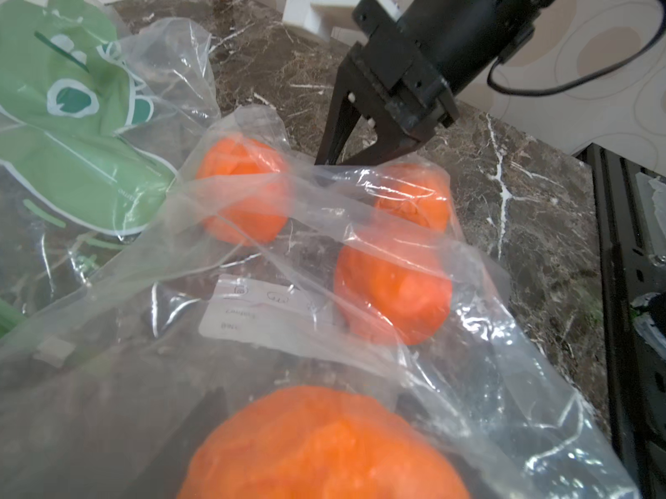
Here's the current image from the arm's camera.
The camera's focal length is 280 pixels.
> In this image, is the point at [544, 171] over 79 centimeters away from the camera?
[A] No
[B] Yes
[A] No
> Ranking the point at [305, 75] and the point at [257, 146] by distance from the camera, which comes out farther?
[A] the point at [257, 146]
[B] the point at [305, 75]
[B] the point at [305, 75]
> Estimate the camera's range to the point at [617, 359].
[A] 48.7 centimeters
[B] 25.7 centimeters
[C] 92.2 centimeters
[B] 25.7 centimeters
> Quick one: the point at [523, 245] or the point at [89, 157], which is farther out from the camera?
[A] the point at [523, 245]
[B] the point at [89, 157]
[A] the point at [523, 245]
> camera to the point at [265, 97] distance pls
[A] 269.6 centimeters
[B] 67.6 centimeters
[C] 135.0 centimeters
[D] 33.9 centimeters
[D] 33.9 centimeters
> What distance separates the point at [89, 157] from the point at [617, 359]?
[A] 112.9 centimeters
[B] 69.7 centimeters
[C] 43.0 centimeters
[C] 43.0 centimeters
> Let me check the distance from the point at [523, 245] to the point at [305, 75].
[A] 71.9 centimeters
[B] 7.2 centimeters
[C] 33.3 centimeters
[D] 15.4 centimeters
[C] 33.3 centimeters
